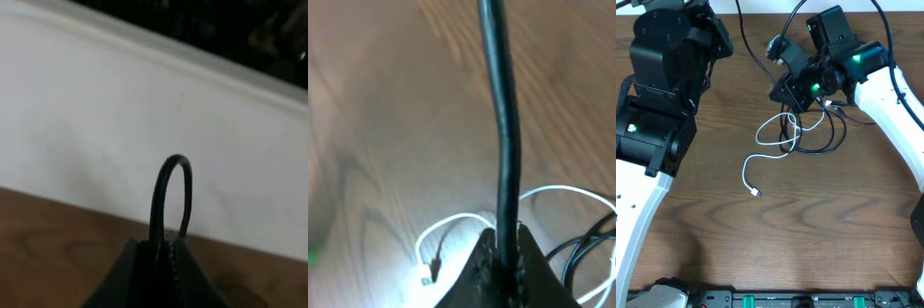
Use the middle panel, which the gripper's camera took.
**Is the spot at pixel 397,158 less than 8 in away from where the picture was taken?**
no

**camera to the spot at pixel 613,63 distance pls
Reply in plain English.**
The camera's distance to the spot at pixel 613,63 comes out to 10.5 in.

**distance camera the spot at pixel 434,32
Reply in plain English.**
From where the picture was taken, the spot at pixel 434,32 is about 15.4 in away.

